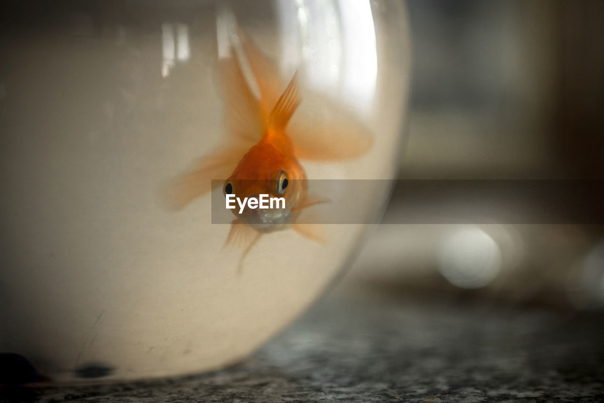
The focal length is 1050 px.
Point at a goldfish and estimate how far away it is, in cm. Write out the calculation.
Position in the image: (266, 149)
Edges: (241, 267), (273, 66)
Size in the image = √((273 - 241)² + (267 - 66)²) = 204 px
Actual size ≈ 5.2 cm
Distance from the camera = focal length × actual size / size in the image = 1050 × 5.2 / 204 = 26.8 cm
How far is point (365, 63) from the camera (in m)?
0.284
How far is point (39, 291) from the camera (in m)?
0.266
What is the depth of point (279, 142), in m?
0.270
